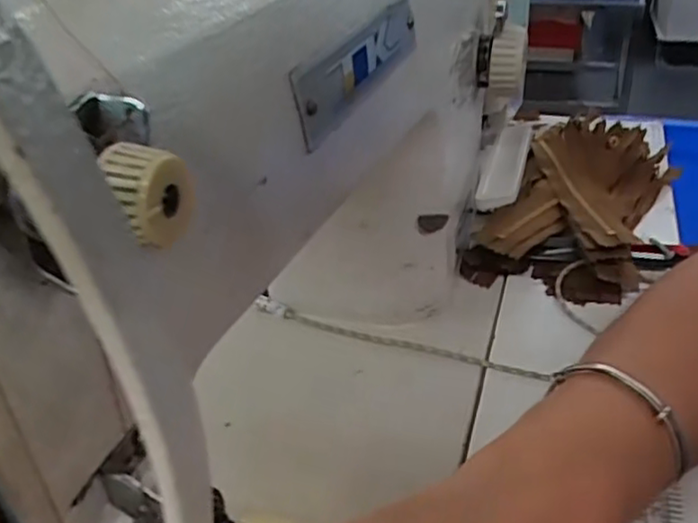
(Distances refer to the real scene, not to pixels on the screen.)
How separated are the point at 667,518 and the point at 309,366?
0.190 metres

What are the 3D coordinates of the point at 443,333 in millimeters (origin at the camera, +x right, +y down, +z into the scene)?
(56, 42, 394)

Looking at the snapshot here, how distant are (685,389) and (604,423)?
41 millimetres

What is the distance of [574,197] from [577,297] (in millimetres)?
107

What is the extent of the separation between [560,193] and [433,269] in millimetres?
165

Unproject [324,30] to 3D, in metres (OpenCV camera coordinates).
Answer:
(-0.007, -0.068, 0.199)

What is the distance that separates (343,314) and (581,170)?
0.235 metres

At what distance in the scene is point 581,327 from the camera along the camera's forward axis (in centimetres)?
38.6

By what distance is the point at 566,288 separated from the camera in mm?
417

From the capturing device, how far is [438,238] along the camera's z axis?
1.230ft

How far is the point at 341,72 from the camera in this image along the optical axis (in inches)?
8.25

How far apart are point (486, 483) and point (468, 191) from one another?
0.832 feet

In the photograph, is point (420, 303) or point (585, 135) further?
point (585, 135)

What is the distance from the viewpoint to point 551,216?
468 mm

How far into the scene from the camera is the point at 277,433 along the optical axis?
0.335m

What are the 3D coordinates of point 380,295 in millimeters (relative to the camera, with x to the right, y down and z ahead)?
(19, 20, 393)

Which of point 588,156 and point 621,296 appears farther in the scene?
point 588,156

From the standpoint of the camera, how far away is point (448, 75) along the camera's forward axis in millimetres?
337

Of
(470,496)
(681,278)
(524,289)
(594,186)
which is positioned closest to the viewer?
(470,496)

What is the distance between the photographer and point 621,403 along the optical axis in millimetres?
264

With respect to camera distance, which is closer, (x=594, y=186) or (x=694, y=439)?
(x=694, y=439)

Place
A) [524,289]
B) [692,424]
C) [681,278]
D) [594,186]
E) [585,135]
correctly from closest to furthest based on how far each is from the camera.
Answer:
[692,424] → [681,278] → [524,289] → [594,186] → [585,135]

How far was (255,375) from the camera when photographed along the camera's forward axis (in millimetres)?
371
